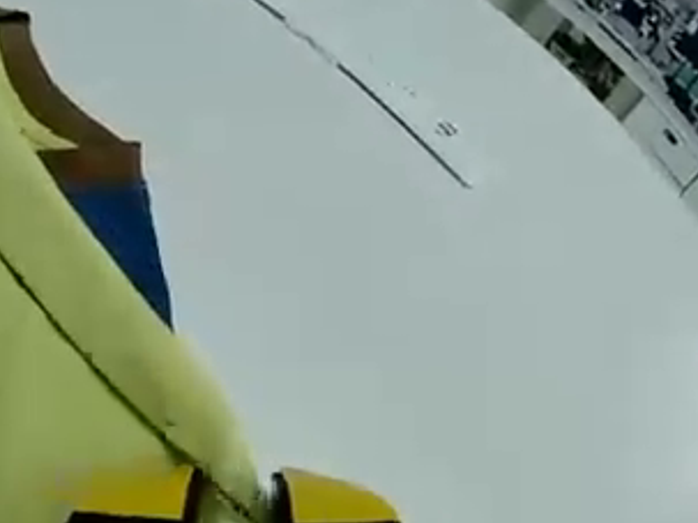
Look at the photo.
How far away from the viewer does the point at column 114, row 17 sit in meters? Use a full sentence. The z-distance from the camera to the point at column 114, row 17 is 0.228 m.
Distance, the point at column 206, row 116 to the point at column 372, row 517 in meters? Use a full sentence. As the crow flies, the point at column 206, row 116 to the point at column 372, row 517 is 0.187 m.
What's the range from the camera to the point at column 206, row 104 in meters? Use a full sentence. The camera's distance to the point at column 206, row 104 comes out to 0.218 m.
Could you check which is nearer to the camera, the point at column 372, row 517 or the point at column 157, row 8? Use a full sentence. Between the point at column 372, row 517 and the point at column 157, row 8, the one more in the foreground is the point at column 372, row 517.
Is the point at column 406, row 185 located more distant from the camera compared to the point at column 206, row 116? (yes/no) Yes
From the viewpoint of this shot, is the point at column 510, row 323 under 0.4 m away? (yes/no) Yes
